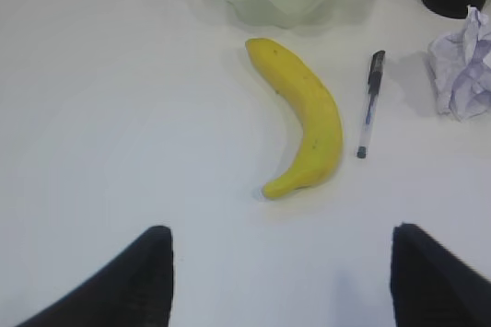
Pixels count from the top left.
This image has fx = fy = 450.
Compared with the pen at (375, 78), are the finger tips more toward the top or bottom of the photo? bottom
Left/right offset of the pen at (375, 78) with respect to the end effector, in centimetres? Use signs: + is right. +10.3
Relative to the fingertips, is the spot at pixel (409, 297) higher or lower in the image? lower
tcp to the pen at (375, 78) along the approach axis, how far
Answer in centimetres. 37.2
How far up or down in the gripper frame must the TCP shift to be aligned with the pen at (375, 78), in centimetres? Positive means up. -4.1
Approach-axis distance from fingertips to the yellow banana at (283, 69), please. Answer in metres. 0.338
